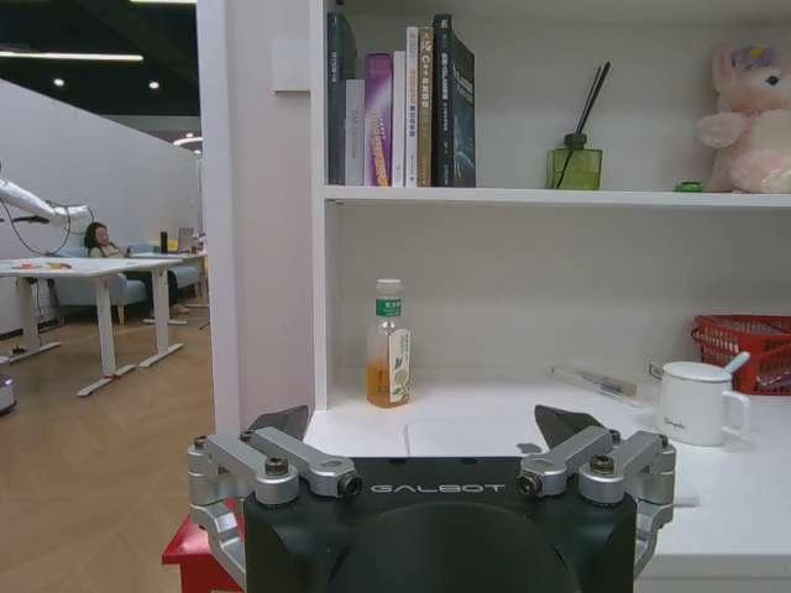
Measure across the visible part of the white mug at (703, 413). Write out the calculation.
Physical size ≈ 10.9 cm
Edge pixels: (700, 445), (710, 364)
Apparent size = √((710 - 700)² + (445 - 364)²) = 82 px
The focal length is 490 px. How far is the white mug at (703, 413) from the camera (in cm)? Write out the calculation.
Distance = focal length · physical size / apparent size = 490 · 10.9 / 82 = 65.1 cm
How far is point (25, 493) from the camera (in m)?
1.790
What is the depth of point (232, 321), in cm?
94.9
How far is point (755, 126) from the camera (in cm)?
81.1
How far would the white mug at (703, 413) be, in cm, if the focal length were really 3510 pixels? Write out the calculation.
Distance = focal length · physical size / apparent size = 3510 · 10.9 / 82 = 466.6 cm
